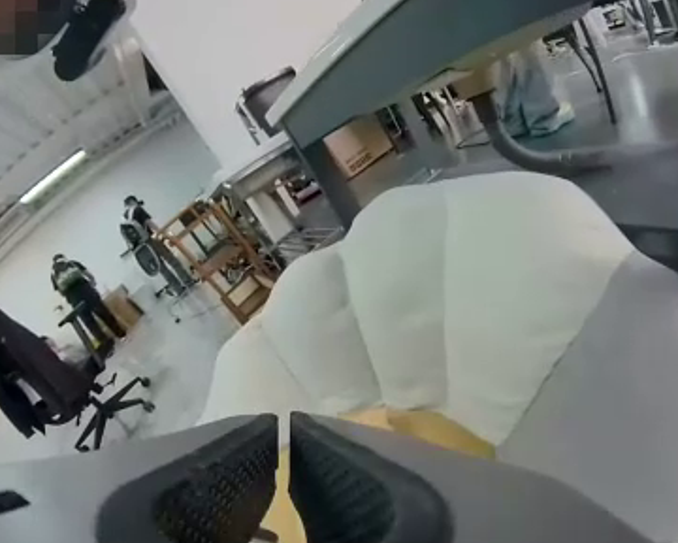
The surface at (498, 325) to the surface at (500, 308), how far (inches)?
Straight line: 0.9 inches.

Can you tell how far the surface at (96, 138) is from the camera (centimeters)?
313.1 centimeters.

